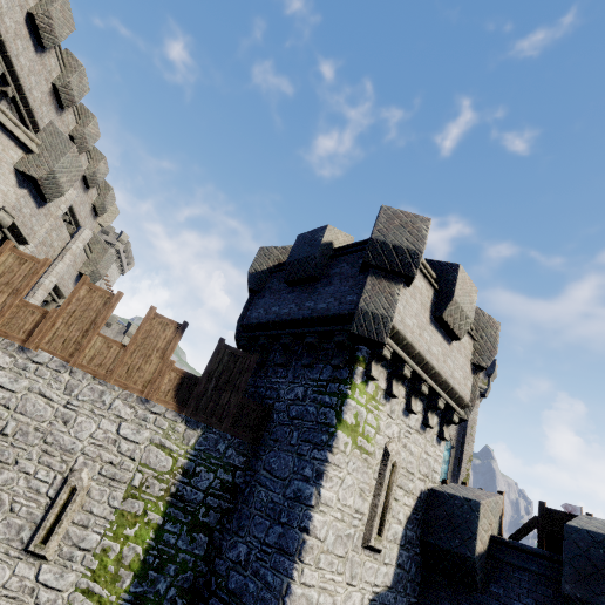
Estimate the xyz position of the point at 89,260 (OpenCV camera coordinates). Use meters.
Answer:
(-10.49, -2.05, 18.07)

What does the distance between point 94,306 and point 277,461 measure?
604cm

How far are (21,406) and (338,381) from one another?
7.26 metres

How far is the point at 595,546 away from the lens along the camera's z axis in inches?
298

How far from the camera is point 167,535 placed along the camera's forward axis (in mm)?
8176

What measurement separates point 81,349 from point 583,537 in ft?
38.4

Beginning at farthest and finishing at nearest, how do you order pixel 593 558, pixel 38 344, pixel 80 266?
pixel 80 266 → pixel 38 344 → pixel 593 558

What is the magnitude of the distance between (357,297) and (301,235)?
3.66m

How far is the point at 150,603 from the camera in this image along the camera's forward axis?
766 cm

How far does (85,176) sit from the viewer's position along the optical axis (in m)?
21.9

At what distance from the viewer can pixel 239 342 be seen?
12.2 m

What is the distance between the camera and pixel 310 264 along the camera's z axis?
1104cm

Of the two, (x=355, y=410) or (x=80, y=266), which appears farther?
(x=80, y=266)

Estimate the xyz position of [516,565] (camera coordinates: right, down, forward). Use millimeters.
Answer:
(4845, 5975, 8651)

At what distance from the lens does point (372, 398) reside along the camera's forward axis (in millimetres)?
9065

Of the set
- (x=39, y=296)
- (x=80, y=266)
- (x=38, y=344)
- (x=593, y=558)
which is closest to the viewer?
(x=593, y=558)

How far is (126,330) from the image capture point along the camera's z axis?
174 feet

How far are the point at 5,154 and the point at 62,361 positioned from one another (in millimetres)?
7449

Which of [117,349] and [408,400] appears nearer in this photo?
[117,349]

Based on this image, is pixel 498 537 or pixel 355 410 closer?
pixel 355 410

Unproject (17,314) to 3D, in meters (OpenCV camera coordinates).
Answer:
(-6.97, 0.30, 8.86)

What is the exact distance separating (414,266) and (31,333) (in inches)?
374

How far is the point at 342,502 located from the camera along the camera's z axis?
7943 mm
